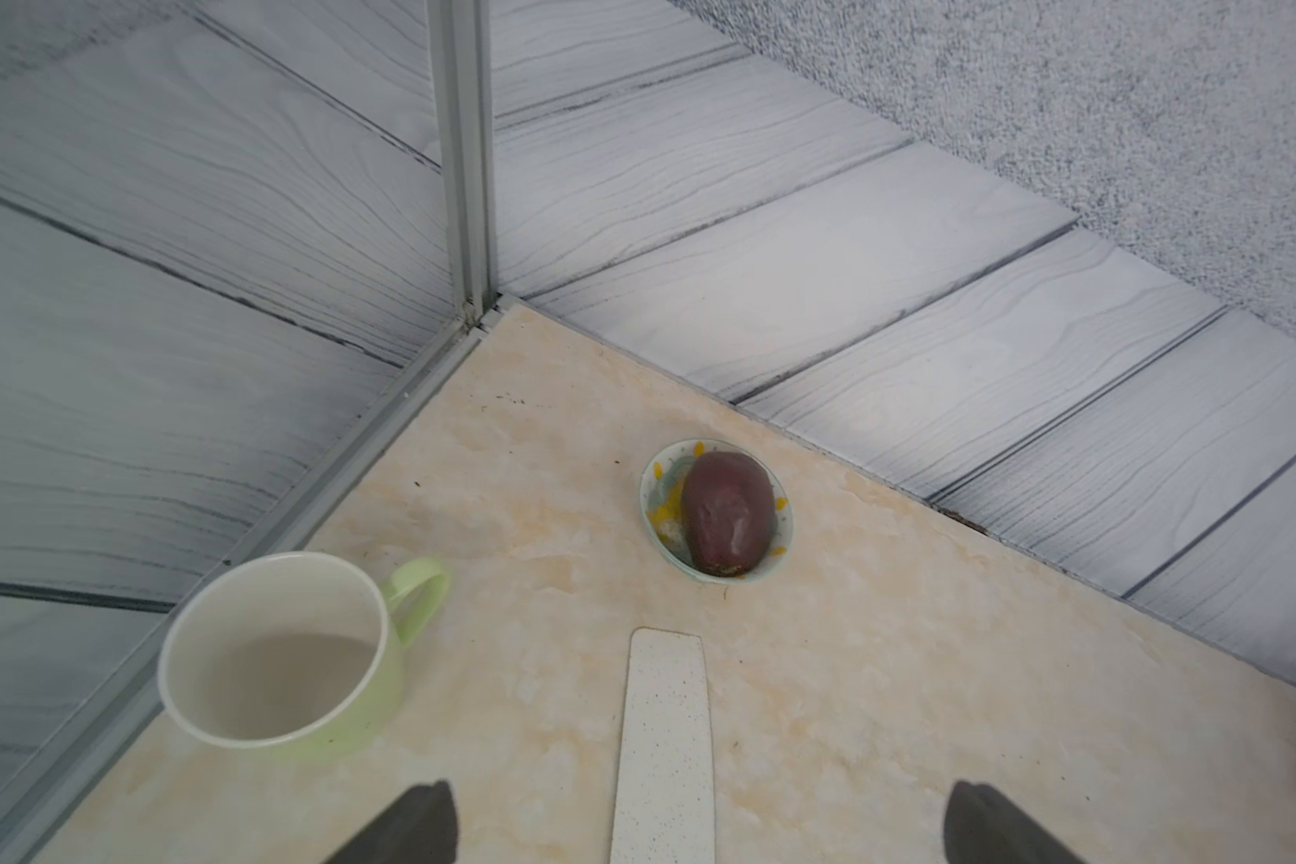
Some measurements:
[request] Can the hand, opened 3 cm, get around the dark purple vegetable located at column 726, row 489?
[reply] No.
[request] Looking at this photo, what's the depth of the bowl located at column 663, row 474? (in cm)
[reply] 40.7 cm.
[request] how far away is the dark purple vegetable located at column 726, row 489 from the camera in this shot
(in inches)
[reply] 14.6 in.
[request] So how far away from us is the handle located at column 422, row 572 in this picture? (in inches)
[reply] 10.6 in.
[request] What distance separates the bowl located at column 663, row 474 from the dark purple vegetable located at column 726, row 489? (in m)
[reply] 0.059 m.
